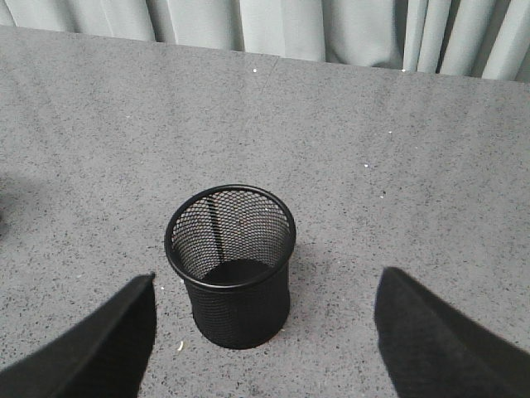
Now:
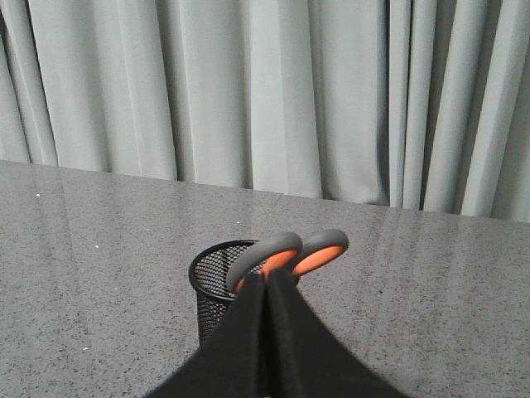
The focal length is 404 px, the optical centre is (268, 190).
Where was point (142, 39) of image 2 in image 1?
out of view
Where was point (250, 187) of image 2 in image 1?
[241, 49]
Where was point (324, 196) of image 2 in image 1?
[327, 57]
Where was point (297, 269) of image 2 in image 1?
moved
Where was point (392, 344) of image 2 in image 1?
[391, 257]
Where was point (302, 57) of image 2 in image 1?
out of view
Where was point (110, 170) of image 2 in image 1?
[77, 31]
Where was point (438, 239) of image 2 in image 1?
[454, 116]
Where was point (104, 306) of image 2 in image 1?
[92, 223]
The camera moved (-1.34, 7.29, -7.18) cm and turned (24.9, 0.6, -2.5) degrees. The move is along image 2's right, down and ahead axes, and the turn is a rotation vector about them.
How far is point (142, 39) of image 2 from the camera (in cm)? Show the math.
In image 1: out of view, so can't triangulate
Depth by eye ≈ 70.5 cm
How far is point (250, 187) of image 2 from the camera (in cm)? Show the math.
In image 1: (241, 49)
Lens distortion: small
Without the rotation = (241, 49) rotated by (-24.9, -0.6, 2.5) degrees = (240, 229)
Parallax in y = 229 - 187 = 42 px
Pixels from centre = 229 - 190 = 39 px
Depth = (focal length · move down - pixels from centre · move ahead) / parallax = (404 · 7.29 - 39 · (-7.18)) / 42 = (2945.16 - (-280.02)) / 42 = 3225.18 / 42 = 76.8 cm
